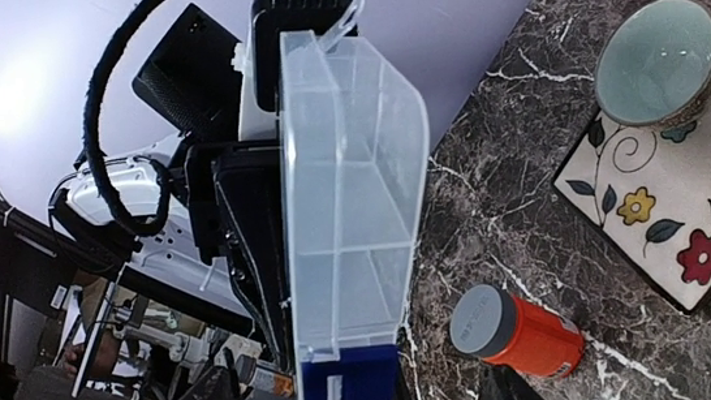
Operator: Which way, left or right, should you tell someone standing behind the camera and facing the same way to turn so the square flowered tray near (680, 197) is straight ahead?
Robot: right
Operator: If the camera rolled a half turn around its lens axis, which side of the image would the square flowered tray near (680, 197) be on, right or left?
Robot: left
